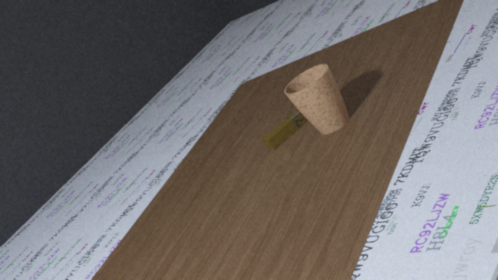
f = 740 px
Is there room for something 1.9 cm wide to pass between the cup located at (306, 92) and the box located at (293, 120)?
Yes.
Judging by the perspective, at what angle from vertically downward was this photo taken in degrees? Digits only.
71
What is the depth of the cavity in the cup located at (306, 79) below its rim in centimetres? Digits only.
6.3
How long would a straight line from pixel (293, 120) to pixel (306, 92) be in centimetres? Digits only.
10.0
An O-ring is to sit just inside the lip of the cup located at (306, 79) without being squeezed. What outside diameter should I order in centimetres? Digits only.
5.6
